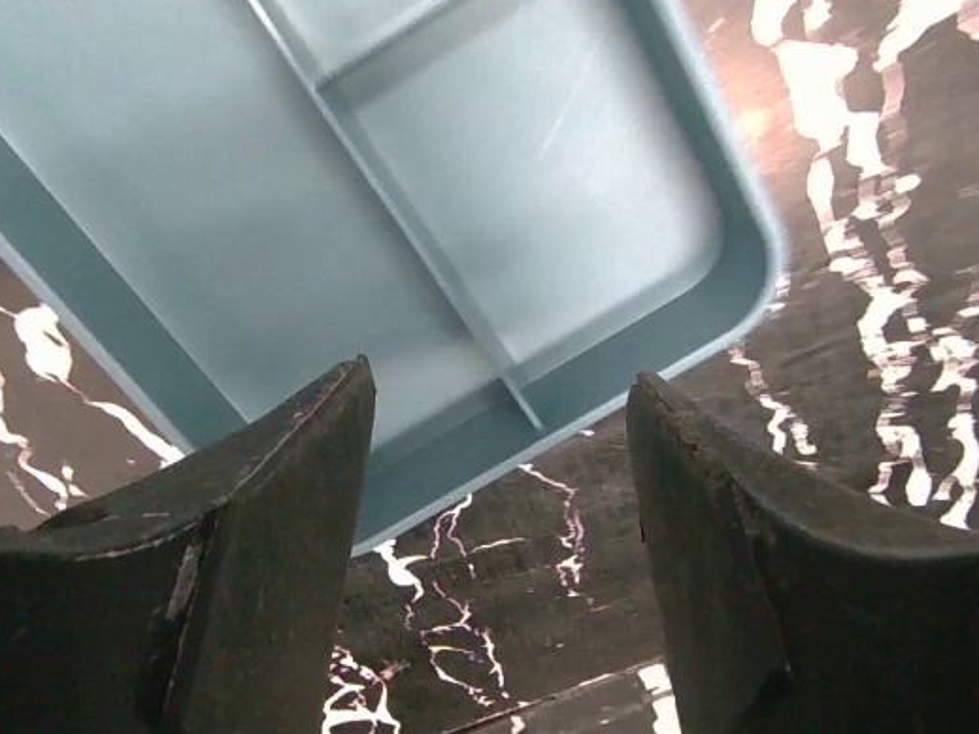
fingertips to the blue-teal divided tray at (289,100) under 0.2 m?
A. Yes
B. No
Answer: A. Yes
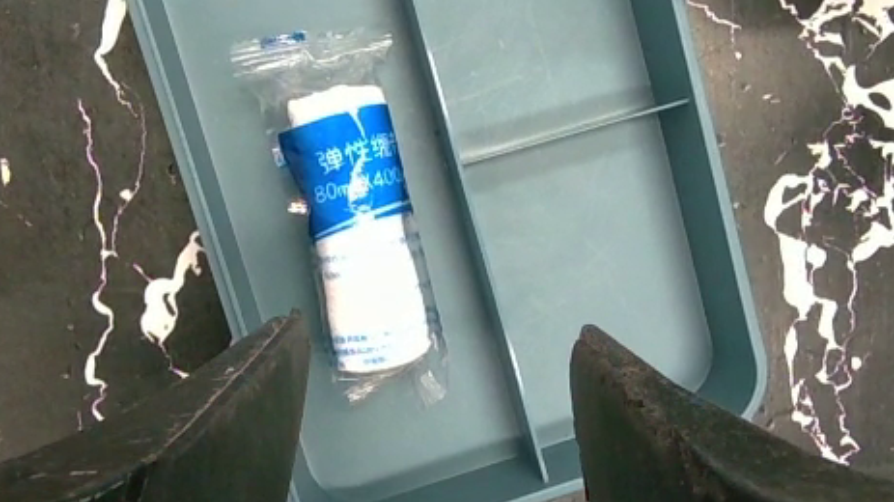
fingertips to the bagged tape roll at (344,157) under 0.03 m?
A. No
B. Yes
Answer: A. No
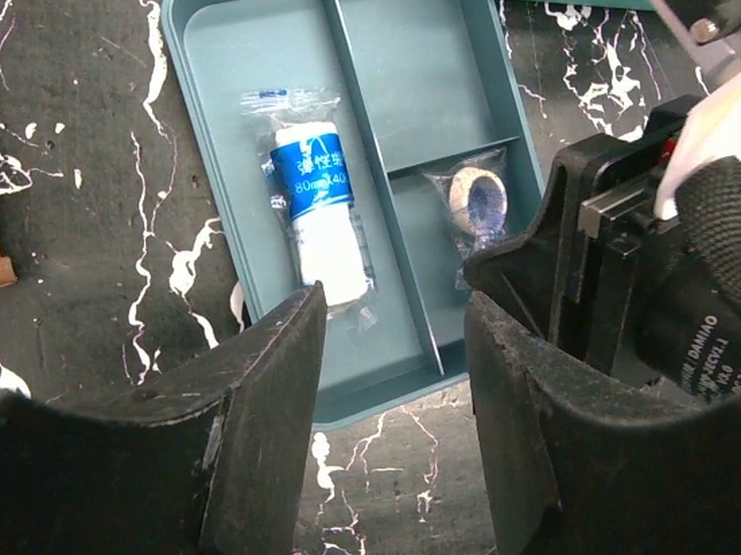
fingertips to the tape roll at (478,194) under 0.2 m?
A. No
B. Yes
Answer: B. Yes
